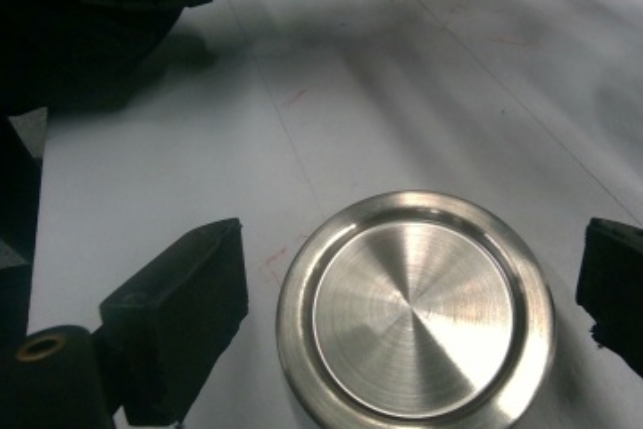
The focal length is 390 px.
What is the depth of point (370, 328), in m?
0.100
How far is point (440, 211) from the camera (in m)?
0.114
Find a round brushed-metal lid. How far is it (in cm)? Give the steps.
Pixel: (417, 331)
Edges: (279, 309), (551, 309)
Apparent size = 551 - 279 = 272 px
True size: about 7.0 cm
Depth = focal length * true size / apparent size = 390 * 7.0 / 272 = 10.0 cm
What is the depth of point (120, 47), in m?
0.165
